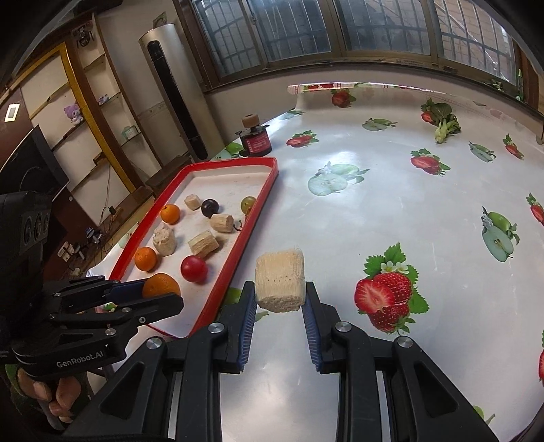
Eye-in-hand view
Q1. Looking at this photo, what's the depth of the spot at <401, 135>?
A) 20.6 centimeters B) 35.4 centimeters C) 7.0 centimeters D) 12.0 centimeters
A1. B

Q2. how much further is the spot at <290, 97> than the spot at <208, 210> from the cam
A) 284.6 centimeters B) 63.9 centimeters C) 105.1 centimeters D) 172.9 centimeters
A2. C

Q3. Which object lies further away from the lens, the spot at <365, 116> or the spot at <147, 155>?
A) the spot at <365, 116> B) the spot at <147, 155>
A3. B

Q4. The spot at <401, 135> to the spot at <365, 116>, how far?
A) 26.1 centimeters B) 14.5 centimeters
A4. B

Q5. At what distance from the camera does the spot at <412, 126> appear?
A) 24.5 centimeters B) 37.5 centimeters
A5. B

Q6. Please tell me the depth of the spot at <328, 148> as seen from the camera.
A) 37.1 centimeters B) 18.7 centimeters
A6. A

